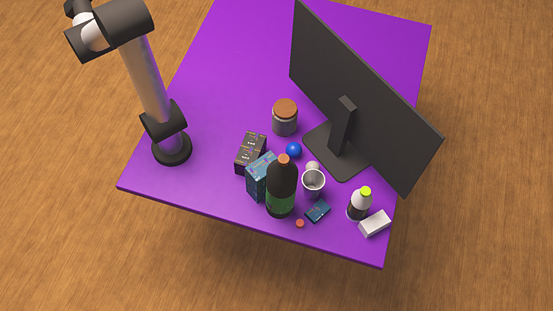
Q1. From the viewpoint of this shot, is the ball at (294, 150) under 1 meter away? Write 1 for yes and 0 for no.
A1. 0

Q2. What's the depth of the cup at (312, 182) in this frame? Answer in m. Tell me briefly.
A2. It's about 1.50 meters away.

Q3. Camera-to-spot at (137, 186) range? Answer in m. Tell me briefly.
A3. Around 1.50 meters.

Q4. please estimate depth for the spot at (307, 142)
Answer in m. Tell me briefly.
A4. Roughly 1.59 meters from the viewpoint.

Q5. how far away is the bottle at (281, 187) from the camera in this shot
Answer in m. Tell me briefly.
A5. I'd say 1.26 meters.

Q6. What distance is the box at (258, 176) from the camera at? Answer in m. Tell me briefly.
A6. The camera is 1.35 meters from the box at (258, 176).

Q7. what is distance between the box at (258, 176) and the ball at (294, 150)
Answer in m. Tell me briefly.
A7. ~0.22 meters

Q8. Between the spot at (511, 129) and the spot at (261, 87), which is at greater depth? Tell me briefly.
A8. The spot at (511, 129), I'd say.

